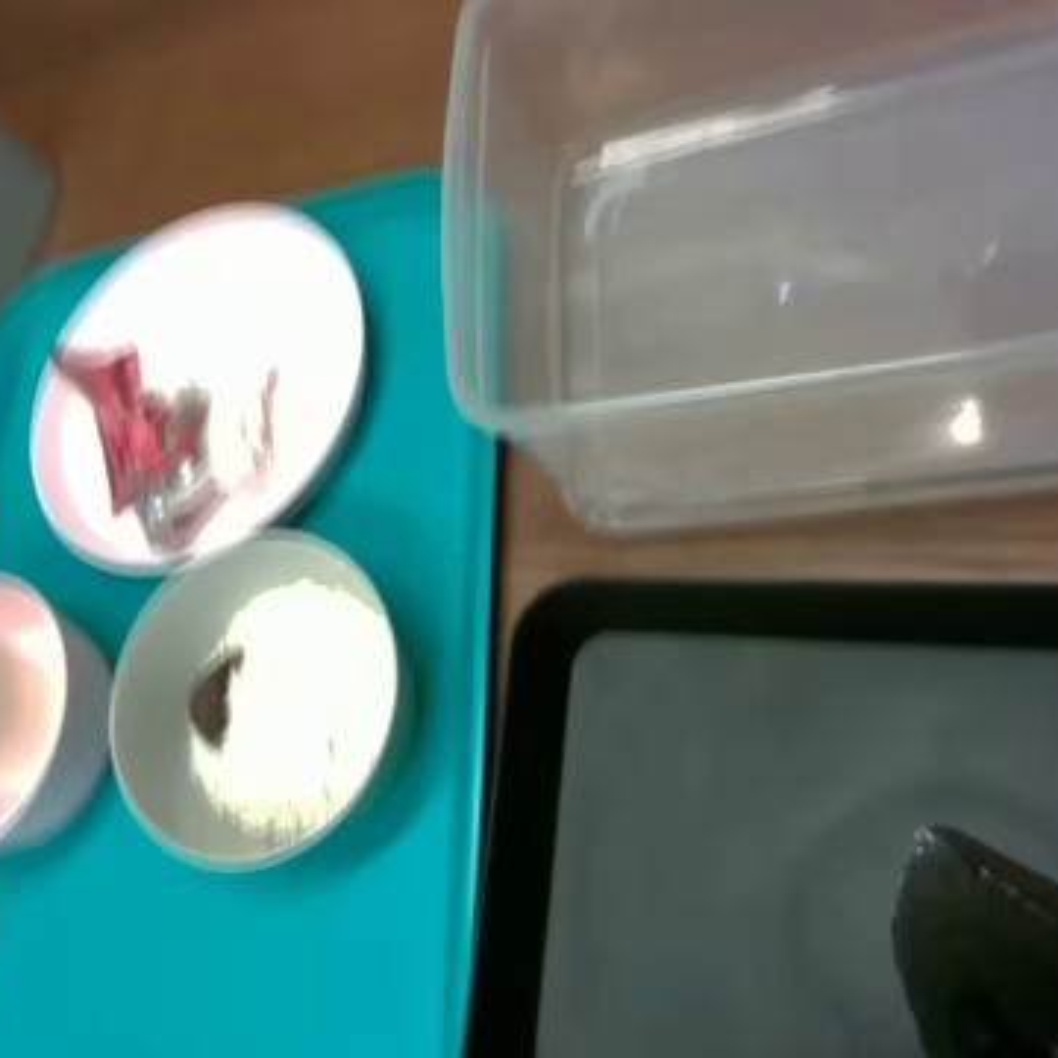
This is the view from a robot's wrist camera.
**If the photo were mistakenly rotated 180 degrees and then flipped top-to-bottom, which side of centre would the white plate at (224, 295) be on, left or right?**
right

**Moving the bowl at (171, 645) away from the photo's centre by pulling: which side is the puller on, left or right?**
left

